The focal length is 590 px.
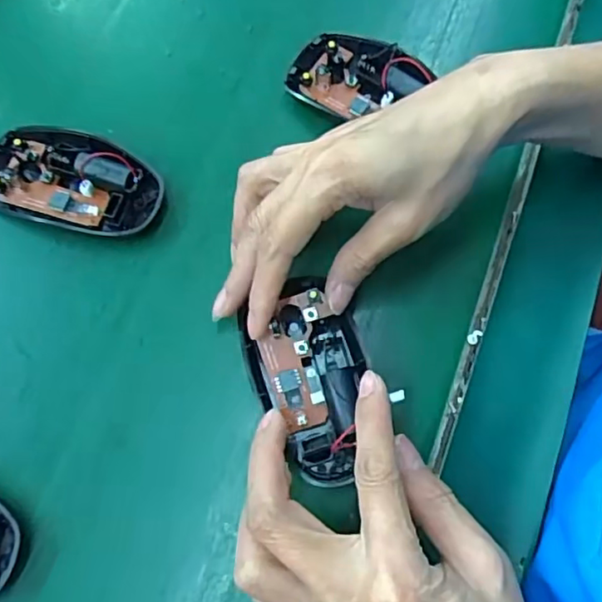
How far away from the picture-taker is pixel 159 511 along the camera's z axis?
289mm

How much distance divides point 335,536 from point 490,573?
61 millimetres

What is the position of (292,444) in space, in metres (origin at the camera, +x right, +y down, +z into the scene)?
(-0.004, 0.071, 0.290)

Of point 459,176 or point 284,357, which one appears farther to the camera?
point 284,357

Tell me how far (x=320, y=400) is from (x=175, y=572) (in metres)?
0.107

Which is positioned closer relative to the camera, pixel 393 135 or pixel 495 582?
pixel 495 582

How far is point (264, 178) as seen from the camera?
29.7cm

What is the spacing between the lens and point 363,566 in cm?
21.9

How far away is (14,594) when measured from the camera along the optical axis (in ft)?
0.920

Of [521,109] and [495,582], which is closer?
[495,582]

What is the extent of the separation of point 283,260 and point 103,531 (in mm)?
158

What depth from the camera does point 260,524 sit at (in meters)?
0.222

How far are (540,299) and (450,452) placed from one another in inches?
3.73

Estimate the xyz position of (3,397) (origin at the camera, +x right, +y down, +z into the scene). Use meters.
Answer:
(-0.155, 0.050, 0.309)

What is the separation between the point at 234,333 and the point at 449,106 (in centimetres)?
15.8

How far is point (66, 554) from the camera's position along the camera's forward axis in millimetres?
283

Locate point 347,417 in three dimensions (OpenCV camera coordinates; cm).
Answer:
(2.3, 5.8, 29.1)

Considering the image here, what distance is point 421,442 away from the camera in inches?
12.19

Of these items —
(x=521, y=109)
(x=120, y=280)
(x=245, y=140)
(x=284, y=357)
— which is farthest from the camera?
(x=245, y=140)

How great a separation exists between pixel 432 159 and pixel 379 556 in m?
0.163

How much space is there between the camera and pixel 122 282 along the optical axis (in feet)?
1.089

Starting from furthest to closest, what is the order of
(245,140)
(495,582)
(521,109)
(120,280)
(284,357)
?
(245,140)
(120,280)
(284,357)
(521,109)
(495,582)

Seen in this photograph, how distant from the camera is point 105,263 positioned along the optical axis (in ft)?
1.104
